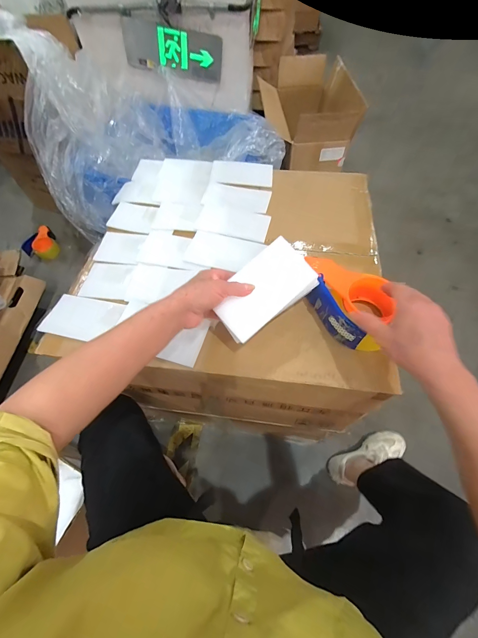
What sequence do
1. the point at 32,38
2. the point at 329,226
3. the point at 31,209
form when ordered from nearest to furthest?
1. the point at 329,226
2. the point at 32,38
3. the point at 31,209

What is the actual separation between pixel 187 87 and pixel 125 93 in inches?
9.78

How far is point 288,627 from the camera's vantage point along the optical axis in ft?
0.658

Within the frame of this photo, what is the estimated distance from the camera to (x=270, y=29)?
1.513 meters

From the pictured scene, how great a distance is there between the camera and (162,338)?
1.083ft

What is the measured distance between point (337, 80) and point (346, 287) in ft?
4.980

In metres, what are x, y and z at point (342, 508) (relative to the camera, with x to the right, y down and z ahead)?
(0.283, 0.516, 0.767)

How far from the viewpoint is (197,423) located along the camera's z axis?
35.79 inches

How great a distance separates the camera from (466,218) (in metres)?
1.392

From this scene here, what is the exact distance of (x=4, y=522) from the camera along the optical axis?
188mm

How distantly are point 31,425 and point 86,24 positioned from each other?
146.8 cm

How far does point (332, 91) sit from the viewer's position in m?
1.429

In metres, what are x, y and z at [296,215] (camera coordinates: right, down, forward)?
(0.121, -0.215, 0.589)

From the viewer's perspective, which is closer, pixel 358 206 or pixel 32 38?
pixel 358 206

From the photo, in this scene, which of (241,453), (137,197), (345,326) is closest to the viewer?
(345,326)

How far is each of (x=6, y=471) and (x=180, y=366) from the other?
233mm

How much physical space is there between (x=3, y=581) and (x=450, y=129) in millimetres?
2726

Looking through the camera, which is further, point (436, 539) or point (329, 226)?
point (329, 226)

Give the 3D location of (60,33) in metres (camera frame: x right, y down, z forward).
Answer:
(-0.684, -1.095, 1.082)

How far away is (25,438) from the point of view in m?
0.231

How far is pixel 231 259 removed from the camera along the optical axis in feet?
1.812

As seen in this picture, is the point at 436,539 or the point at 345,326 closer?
the point at 345,326

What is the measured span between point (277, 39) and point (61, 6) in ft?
3.538
